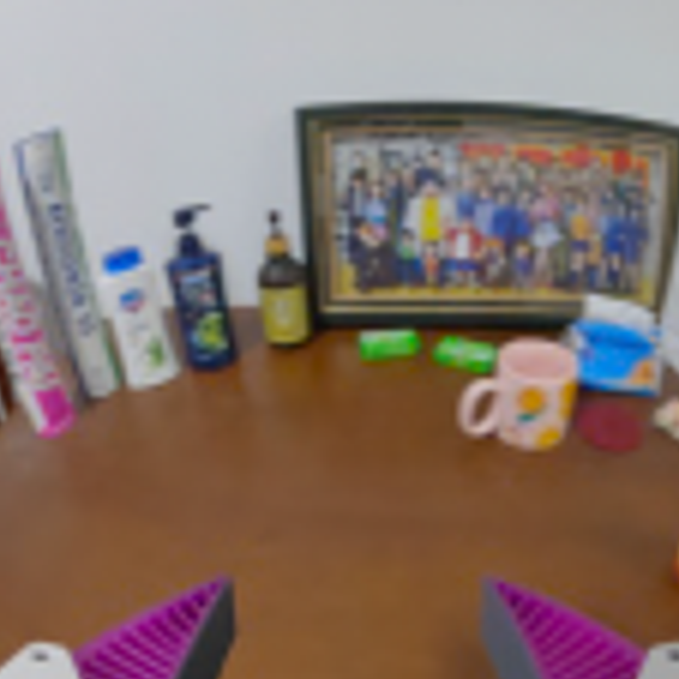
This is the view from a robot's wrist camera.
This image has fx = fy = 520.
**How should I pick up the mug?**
Grip it gently by its handle or around its body, keeping it upright.

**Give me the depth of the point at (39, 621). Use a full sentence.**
The distance from the camera to the point at (39, 621) comes out to 40 centimeters.

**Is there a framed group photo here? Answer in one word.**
Yes

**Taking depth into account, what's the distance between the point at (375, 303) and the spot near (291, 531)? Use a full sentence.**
The direct distance between the point at (375, 303) and the spot near (291, 531) works out to 43 centimeters.

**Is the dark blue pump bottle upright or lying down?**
The dark blue pump bottle is standing upright.

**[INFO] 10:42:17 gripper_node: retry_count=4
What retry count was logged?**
The logged retry count was 4.

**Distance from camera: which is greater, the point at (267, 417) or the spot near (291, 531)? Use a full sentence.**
Seen from the camera, of the point at (267, 417) and the spot near (291, 531) the further one is the point at (267, 417).

